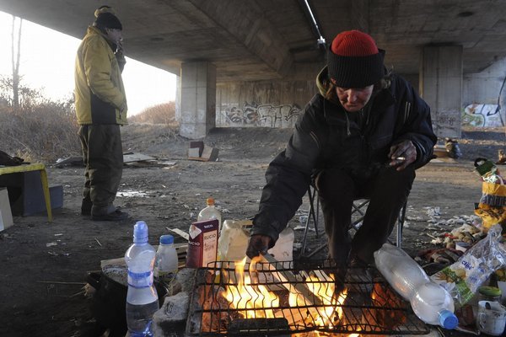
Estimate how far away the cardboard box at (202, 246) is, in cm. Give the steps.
Edge pixels: (204, 220), (200, 267)
Actual size ≈ 27.6 cm
Size in the image = √((204 − 200)² + (267 − 220)²) = 47 px
Focal length ≈ 370 px
Distance from the camera = focal length × actual size ÷ size in the image = 370 × 27.6 ÷ 47 = 217.3 cm
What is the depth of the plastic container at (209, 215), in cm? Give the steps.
Edge pixels: (212, 197), (200, 221)
Actual size ≈ 20.4 cm
Size in the image = √((212 − 200)² + (221 − 197)²) = 27 px
Distance from the camera = focal length × actual size ÷ size in the image = 370 × 20.4 ÷ 27 = 279.6 cm
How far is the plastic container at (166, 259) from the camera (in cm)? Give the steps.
Edge pixels: (171, 234), (164, 285)
Actual size ≈ 32.9 cm
Size in the image = √((171 − 164)² + (285 − 234)²) = 51 px
Distance from the camera = focal length × actual size ÷ size in the image = 370 × 32.9 ÷ 51 = 238.7 cm
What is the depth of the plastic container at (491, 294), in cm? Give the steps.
Edge pixels: (478, 291), (501, 294)
Actual size ≈ 13.1 cm
Size in the image = √((501 − 478)² + (294 − 291)²) = 23 px
Distance from the camera = focal length × actual size ÷ size in the image = 370 × 13.1 ÷ 23 = 210.7 cm
